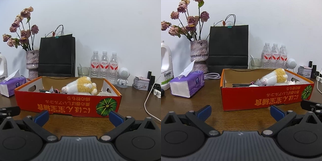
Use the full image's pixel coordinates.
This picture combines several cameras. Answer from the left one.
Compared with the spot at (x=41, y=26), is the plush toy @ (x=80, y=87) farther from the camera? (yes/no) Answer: no
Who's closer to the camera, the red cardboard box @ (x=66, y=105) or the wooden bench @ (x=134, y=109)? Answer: The red cardboard box is closer to the camera.
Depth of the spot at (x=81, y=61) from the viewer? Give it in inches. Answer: Maybe 26.5 in.
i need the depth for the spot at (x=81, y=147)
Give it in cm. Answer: 4.4 cm.
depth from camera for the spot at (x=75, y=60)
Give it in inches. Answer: About 25.4 in from the camera.
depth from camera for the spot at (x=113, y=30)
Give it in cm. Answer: 57.2 cm or so.
